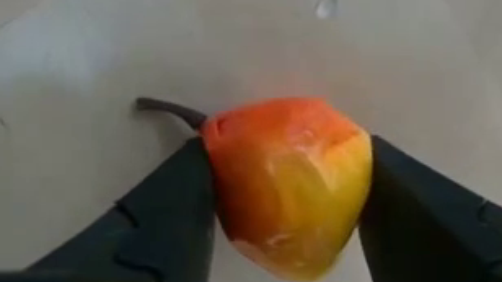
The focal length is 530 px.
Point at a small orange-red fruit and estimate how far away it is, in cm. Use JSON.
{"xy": [289, 185], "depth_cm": 8.7}
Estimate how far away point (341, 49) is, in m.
0.11
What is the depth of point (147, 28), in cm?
10.8
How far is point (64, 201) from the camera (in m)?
0.11
